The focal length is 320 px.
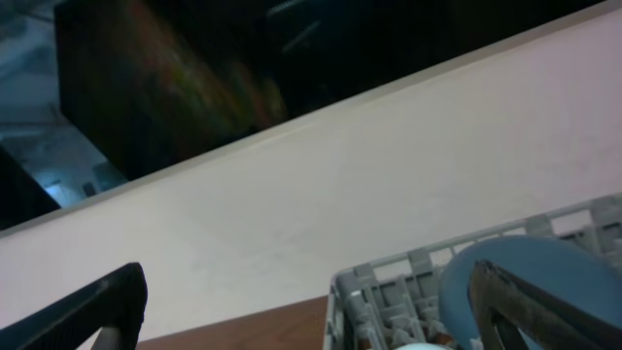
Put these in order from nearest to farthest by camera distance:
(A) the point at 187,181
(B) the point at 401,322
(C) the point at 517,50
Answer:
(B) the point at 401,322, (C) the point at 517,50, (A) the point at 187,181

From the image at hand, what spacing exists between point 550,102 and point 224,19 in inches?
24.88

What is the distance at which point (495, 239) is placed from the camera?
1.374ft

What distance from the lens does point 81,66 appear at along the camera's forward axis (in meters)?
0.702

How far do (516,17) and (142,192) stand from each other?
2.699ft

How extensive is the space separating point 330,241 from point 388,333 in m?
0.220

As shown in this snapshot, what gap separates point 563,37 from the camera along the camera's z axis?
1.747ft

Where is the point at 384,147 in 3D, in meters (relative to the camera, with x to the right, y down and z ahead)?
(0.146, -0.051, 0.606)

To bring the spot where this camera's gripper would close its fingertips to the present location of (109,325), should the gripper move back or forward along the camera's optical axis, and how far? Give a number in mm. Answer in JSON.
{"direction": "back", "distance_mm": 17}

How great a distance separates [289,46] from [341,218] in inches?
14.19

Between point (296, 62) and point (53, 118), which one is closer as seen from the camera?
point (296, 62)

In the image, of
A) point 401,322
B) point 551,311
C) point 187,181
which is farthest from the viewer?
point 187,181

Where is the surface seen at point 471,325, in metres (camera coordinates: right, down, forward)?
(0.176, 0.163, 0.336)

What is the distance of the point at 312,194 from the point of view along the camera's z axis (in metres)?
0.644

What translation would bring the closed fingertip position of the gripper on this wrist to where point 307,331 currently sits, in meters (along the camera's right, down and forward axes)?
(-0.001, 0.256, 0.485)

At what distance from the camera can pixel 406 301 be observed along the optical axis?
510mm

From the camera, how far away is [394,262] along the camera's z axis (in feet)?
1.708

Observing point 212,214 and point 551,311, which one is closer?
point 551,311

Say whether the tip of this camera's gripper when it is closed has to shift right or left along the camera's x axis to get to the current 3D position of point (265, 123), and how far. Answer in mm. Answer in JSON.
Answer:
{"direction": "left", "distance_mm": 88}

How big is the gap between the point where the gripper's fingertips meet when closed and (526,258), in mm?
392

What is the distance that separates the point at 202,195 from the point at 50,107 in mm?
433

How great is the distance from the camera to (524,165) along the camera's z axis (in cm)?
57.5

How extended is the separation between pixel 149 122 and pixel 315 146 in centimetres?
38.2

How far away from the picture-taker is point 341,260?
660 millimetres

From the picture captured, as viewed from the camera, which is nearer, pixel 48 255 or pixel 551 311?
pixel 551 311

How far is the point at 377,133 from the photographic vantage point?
603 mm

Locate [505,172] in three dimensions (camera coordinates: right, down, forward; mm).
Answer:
(368, -2, 582)
